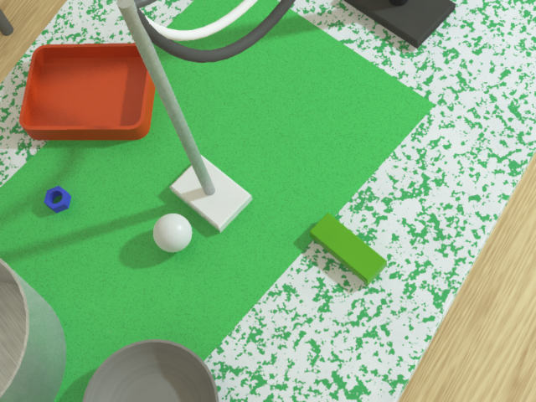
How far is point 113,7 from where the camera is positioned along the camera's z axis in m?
1.119

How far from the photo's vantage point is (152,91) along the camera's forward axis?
3.422ft

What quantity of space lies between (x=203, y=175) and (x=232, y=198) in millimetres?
57

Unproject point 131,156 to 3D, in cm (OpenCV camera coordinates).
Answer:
(-16.1, -5.3, 102.4)

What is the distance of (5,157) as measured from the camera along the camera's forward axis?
3.436 ft

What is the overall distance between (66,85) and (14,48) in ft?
2.922

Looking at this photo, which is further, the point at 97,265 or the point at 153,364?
the point at 97,265

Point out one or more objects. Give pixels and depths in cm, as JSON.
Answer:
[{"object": "ball", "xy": [172, 233], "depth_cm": 93.2}, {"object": "nut", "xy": [55, 193], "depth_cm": 100.8}]

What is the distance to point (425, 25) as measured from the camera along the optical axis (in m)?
1.028

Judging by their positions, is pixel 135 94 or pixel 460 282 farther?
pixel 135 94

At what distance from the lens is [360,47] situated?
104.7 cm

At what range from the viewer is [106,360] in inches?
35.12

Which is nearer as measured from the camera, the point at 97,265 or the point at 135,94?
the point at 97,265

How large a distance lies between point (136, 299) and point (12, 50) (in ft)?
3.656

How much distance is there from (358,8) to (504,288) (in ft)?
2.261

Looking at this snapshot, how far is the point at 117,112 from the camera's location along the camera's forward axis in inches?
41.23

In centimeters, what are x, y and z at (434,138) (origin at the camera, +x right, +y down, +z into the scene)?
(18.9, -7.1, 98.5)

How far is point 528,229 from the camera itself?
1.576 meters
